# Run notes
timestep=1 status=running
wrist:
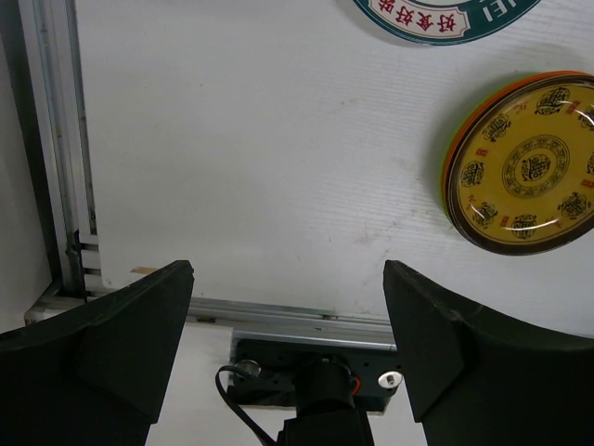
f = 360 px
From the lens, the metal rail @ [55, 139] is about 0.322m away.
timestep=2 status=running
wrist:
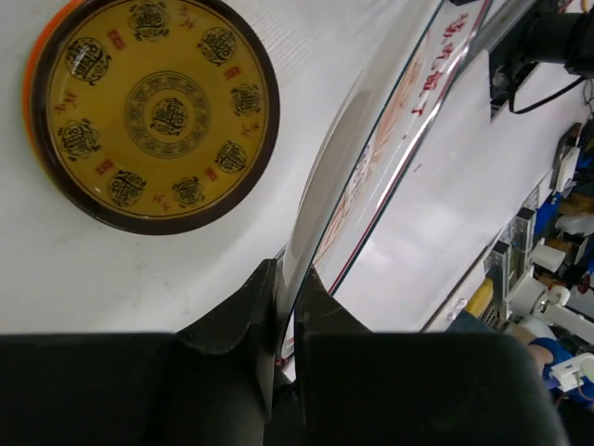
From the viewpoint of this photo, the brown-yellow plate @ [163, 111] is 0.226m away.
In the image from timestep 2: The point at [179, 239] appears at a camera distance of 0.297m.
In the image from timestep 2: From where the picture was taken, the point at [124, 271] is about 0.278m away.
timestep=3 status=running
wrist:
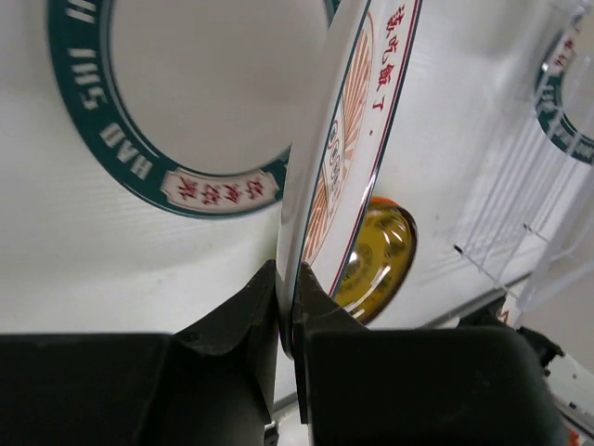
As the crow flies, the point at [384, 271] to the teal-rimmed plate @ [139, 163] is 0.260m.
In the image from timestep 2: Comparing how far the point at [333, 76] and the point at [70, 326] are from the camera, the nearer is the point at [70, 326].
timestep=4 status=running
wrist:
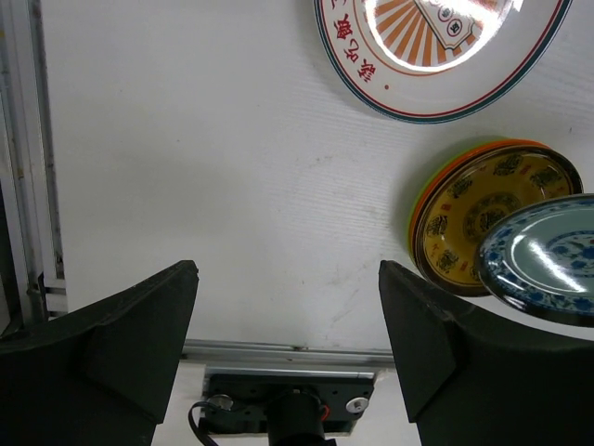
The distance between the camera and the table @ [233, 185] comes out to 0.299m.
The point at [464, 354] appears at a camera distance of 0.073m.
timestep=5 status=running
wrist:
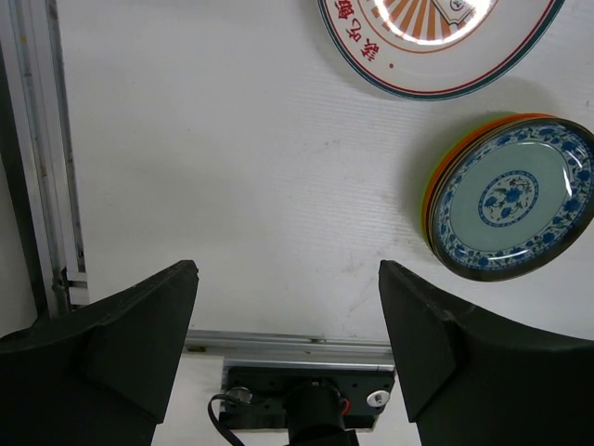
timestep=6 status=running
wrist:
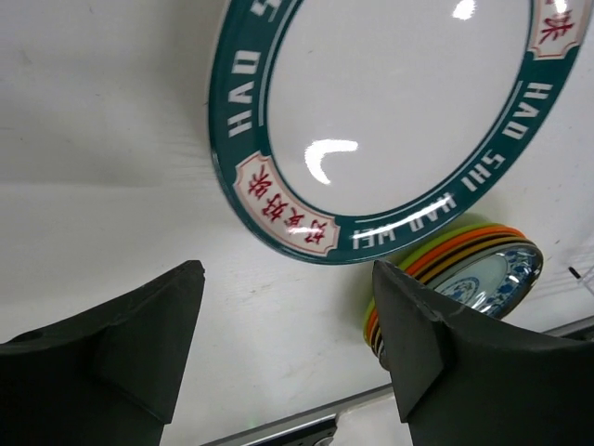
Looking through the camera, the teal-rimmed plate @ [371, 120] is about 0.180m away.
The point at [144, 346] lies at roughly 0.094m from the camera.
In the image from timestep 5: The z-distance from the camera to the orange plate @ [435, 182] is 0.298m.
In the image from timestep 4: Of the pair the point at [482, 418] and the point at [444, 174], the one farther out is the point at [444, 174].
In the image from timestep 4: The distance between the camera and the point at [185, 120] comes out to 0.269m.
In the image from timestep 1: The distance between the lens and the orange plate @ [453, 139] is 0.306m.
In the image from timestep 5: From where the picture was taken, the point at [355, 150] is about 0.305m away.
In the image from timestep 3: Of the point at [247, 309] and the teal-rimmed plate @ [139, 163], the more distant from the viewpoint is the teal-rimmed plate @ [139, 163].
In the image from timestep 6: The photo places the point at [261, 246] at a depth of 0.211m.
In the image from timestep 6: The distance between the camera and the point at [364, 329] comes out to 0.294m.
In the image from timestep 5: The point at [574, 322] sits 0.434m from the camera.
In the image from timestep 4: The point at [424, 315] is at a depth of 0.095m.
